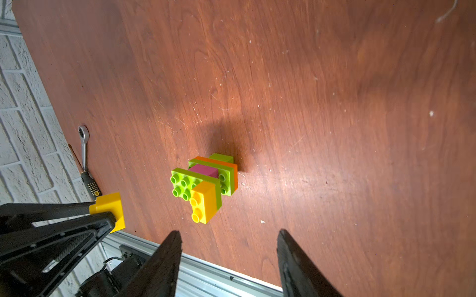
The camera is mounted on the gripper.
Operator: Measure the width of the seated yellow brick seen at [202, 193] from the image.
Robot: 2.6 cm.
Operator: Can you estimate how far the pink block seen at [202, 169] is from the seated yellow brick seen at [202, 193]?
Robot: 4.4 cm.
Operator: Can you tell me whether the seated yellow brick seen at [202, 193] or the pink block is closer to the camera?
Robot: The seated yellow brick.
